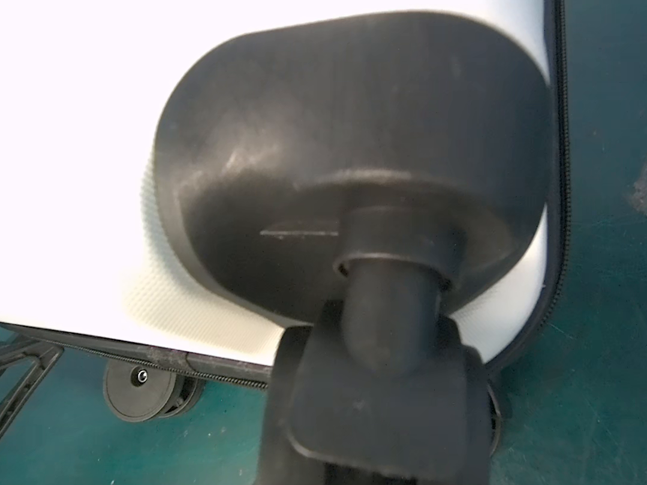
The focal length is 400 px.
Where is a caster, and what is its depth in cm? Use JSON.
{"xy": [146, 393], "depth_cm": 28.6}
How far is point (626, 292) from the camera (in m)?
0.24
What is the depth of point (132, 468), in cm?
31.9
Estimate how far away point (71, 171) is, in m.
0.11
